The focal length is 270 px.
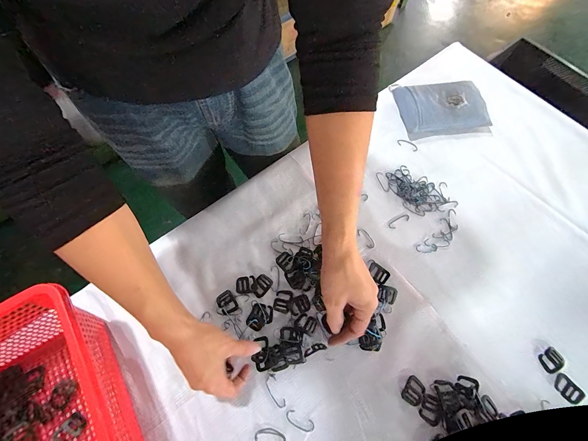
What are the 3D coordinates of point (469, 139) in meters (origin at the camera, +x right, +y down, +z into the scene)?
(0.340, -0.158, 0.527)

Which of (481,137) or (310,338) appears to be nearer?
(310,338)

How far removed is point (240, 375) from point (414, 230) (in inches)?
13.46

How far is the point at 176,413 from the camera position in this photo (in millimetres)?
357

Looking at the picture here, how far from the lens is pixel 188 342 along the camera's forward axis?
29.2cm

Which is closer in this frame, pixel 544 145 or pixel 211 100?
pixel 211 100

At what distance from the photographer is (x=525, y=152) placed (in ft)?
1.707

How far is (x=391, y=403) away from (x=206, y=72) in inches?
19.05

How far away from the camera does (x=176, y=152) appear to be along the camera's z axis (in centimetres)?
43.3

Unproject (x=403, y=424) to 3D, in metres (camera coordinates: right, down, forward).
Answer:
(0.142, 0.264, 0.351)

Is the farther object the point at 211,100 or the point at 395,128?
the point at 395,128

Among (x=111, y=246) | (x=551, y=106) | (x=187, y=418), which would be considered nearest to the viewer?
(x=111, y=246)

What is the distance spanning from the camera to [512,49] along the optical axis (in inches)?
31.83

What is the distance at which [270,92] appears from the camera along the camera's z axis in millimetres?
417

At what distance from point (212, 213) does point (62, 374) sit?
29.8 centimetres

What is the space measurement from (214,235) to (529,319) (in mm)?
497

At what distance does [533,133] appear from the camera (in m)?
0.544

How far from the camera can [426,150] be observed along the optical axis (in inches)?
20.42

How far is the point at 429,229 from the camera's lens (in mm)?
456

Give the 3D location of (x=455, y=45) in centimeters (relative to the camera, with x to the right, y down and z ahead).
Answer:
(37.6, -40.8, 63.1)

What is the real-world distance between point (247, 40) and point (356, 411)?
1.626 ft

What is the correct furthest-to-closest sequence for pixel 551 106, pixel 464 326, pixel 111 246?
pixel 551 106 → pixel 464 326 → pixel 111 246

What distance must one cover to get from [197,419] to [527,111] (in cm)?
80.6
